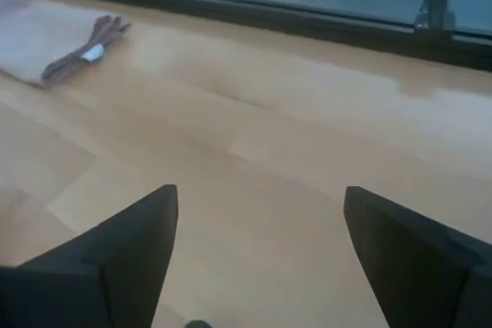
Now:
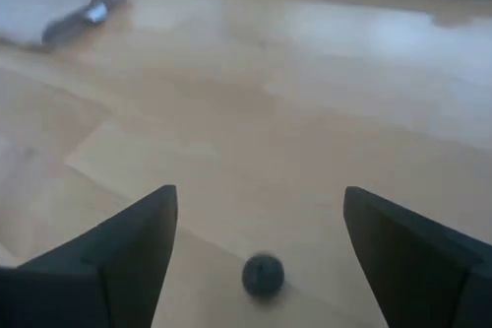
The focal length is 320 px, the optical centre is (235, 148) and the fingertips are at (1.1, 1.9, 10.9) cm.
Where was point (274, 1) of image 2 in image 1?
[255, 50]
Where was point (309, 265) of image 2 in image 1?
out of view
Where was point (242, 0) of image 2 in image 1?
[228, 46]
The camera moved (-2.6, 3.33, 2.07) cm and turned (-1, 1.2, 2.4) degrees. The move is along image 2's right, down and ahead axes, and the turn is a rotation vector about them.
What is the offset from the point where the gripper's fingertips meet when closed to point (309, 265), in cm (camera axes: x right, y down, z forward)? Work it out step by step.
Match in image 1: out of view, so can't triangulate
Depth ≈ 12.6 cm
Right of the camera = (x - centre x) × depth / focal length = (309 - 235) × 12.6 / 320 = 2.9 cm
Down from the camera = (y - centre y) × depth / focal length = (265 - 148) × 12.6 / 320 = 4.6 cm
From the fingertips = (right, down, depth) - fingertips = (2.9, 4.6, 12.6) - (1.1, 1.9, 10.9) = (1.8, 2.7, 1.7) cm
Between the fingers? no
